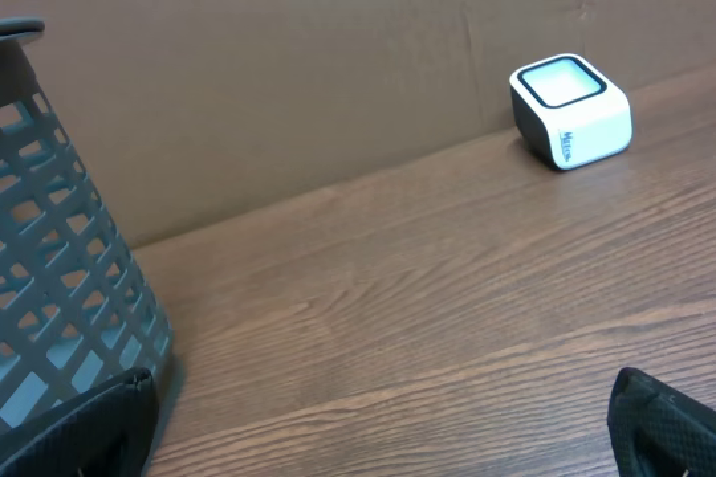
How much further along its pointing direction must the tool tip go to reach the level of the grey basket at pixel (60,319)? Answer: 134 mm
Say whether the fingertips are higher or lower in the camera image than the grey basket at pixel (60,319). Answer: Lower
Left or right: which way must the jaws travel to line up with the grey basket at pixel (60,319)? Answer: Left
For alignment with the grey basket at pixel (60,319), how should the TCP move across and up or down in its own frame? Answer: Left 187 mm; down 81 mm
